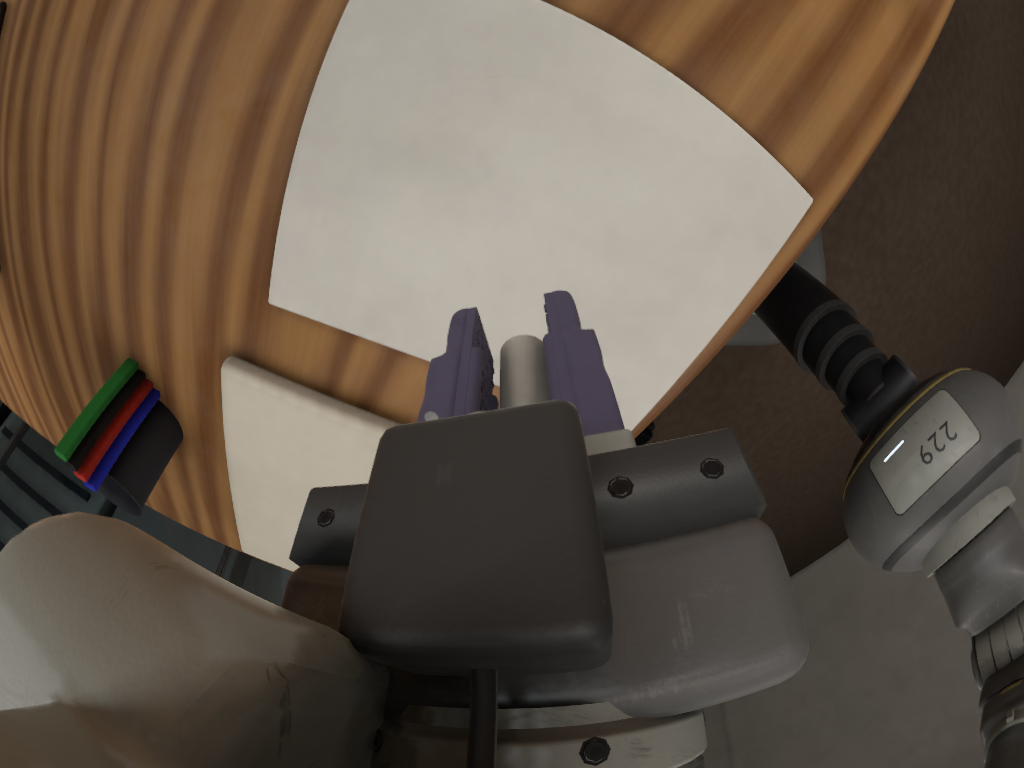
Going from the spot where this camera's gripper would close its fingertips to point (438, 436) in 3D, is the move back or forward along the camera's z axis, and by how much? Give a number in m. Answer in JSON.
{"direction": "back", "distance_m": 0.101}

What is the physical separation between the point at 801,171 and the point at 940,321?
2153mm

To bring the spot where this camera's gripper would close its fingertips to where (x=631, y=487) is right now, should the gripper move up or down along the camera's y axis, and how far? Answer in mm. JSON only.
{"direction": "down", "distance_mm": 41}

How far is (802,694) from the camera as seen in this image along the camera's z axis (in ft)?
7.189

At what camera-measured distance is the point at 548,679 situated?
44mm

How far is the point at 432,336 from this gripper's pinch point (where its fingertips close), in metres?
0.130

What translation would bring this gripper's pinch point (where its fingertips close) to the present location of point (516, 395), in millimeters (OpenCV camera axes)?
(-1, 26, -23)

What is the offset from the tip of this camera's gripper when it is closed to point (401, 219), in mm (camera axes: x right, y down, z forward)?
(-69, -77, 61)

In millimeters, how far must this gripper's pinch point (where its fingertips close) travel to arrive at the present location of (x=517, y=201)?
101

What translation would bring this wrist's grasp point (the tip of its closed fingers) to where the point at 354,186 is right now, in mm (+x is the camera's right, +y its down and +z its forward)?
(-96, -96, 45)

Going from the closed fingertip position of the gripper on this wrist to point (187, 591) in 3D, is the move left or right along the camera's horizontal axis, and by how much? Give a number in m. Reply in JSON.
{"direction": "left", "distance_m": 0.033}

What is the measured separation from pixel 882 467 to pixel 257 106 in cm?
68.4

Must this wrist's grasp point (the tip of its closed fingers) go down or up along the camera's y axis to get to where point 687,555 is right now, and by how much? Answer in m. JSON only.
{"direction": "down", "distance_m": 0.049}

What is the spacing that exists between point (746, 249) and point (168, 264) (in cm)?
44.4

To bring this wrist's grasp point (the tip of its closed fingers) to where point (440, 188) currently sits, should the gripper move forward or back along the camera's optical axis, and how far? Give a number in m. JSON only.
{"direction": "forward", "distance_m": 0.050}

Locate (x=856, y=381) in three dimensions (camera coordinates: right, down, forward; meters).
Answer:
(0.566, -0.004, 0.472)

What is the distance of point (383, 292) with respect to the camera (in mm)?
249

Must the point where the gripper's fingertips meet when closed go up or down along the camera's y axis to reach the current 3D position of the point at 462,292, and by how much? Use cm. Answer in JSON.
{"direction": "up", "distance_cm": 3.8}

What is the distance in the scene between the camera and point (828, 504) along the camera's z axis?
2071 mm

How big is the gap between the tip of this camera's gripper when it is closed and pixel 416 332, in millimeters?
133
